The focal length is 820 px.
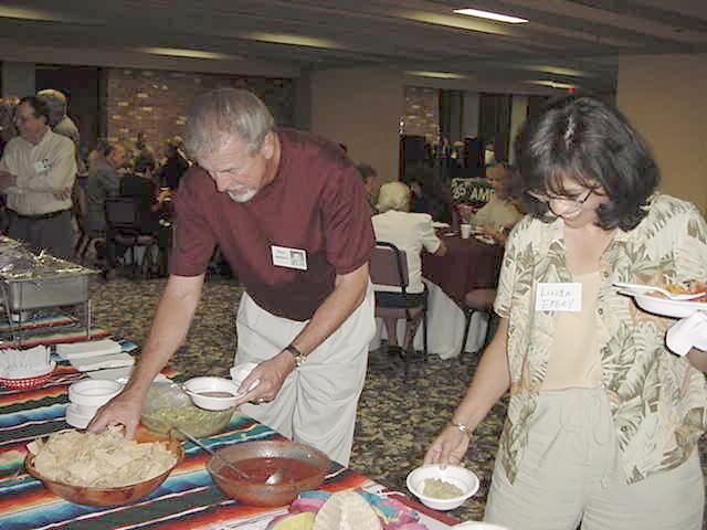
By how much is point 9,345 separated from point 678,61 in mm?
7194

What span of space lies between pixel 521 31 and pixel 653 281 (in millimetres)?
5953

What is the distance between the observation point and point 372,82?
1107cm

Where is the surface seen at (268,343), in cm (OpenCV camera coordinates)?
(-20, 19, 194)

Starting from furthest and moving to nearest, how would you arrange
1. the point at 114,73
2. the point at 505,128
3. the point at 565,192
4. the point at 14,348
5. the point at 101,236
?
the point at 505,128, the point at 114,73, the point at 101,236, the point at 14,348, the point at 565,192

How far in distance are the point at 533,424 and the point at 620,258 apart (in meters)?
0.30

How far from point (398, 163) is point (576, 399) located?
10.6m

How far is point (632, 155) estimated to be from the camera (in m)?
1.12

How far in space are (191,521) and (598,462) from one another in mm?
614

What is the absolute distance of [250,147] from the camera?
1488 mm

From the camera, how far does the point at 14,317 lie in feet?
7.66

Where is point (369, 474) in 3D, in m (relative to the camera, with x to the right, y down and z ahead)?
(0.06, 0.74, 2.92)

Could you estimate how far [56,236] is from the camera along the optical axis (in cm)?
458

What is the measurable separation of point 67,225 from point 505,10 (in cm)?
315

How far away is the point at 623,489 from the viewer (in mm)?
1250

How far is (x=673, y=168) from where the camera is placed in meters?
7.91

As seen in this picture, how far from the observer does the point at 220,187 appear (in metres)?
1.53

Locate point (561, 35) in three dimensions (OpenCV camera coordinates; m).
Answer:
(1.75, -1.92, 6.91)

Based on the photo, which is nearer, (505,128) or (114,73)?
(114,73)

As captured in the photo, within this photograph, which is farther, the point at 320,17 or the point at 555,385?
the point at 320,17

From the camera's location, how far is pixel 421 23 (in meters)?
6.37

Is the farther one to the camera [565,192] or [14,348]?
[14,348]

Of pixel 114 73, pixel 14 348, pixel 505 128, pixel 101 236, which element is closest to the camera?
pixel 14 348
